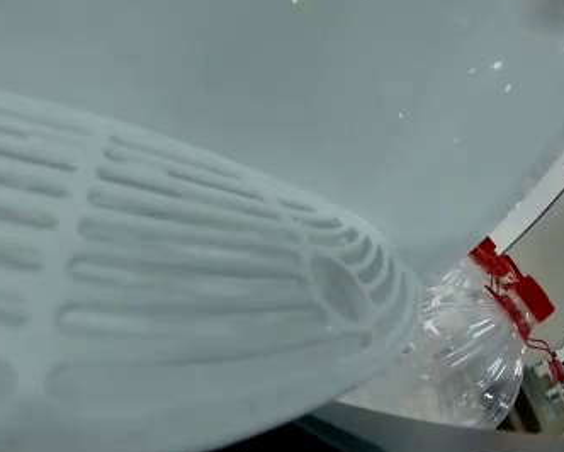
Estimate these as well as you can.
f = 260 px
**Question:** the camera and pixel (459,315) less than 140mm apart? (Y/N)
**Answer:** N

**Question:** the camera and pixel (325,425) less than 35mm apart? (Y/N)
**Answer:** N

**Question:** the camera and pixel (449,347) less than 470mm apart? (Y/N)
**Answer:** Y

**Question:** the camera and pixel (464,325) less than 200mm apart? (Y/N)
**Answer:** N

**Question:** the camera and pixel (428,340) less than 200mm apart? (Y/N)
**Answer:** N

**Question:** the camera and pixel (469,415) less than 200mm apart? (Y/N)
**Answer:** N

